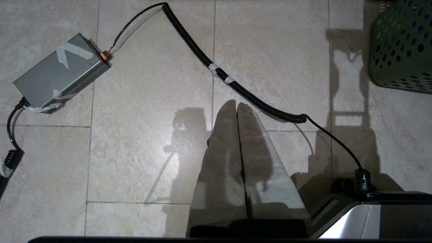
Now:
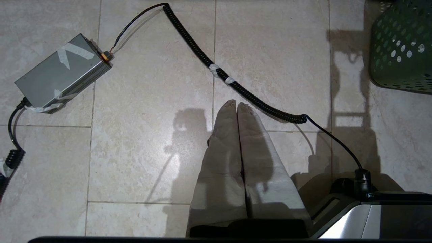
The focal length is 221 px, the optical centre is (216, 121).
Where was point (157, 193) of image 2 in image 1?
[156, 193]
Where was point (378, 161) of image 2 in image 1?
[378, 160]
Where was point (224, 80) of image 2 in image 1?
[223, 80]
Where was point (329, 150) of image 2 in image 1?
[329, 149]
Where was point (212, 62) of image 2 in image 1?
[211, 62]
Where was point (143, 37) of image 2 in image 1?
[142, 37]
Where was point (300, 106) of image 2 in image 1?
[299, 106]
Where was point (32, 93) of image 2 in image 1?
[31, 93]
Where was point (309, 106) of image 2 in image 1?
[309, 106]
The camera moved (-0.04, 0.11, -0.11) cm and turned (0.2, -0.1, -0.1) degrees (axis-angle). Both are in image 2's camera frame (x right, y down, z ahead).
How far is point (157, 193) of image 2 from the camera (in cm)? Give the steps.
In image 1: (156, 193)
Lens distortion: small
Corrected for the turn = (156, 193) rotated by (-0.2, 0.1, 0.1) degrees = (156, 194)
Parallax in x = 156 - 157 = -1 px, too small to triangulate
Depth by eye ~ 59.3 cm
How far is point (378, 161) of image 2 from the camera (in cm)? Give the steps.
In image 1: (378, 160)
Lens distortion: small
Corrected for the turn = (378, 160) rotated by (-0.2, 0.1, 0.1) degrees = (379, 161)
Parallax in x = 379 - 378 = 1 px, too small to triangulate
Depth by eye ~ 60.1 cm
